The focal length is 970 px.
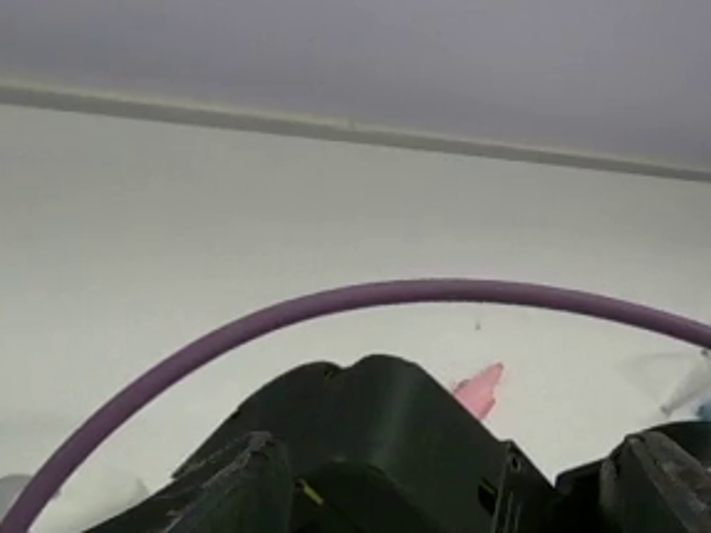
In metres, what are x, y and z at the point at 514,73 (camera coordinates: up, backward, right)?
(0.166, -0.840, 0.138)

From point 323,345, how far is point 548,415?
15.9 centimetres

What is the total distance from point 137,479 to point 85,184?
0.23m

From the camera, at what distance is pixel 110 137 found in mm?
704

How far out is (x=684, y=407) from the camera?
682 millimetres

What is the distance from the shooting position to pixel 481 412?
622 mm

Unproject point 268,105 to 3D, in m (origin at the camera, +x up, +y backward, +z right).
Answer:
(0.128, -0.808, -0.067)

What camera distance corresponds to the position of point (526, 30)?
2.654ft

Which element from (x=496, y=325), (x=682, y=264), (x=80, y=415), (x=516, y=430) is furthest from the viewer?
(x=682, y=264)

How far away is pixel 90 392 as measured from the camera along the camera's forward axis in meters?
0.55

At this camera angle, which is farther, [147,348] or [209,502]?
[147,348]

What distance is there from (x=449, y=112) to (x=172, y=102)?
0.770ft

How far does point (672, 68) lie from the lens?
2.867 feet

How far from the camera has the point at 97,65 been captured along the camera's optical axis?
74.9cm

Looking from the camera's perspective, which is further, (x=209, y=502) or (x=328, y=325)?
(x=328, y=325)

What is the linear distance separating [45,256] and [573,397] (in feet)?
1.16

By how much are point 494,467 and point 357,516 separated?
4.3 cm

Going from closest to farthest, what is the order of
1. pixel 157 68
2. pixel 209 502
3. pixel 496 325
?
pixel 209 502 < pixel 496 325 < pixel 157 68

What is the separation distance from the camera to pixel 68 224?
24.99 inches

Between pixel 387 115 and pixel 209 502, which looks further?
pixel 387 115

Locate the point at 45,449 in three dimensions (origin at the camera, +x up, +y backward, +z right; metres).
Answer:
(-0.095, -0.518, -0.158)

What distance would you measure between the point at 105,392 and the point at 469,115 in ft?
1.45

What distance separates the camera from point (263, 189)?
2.350ft
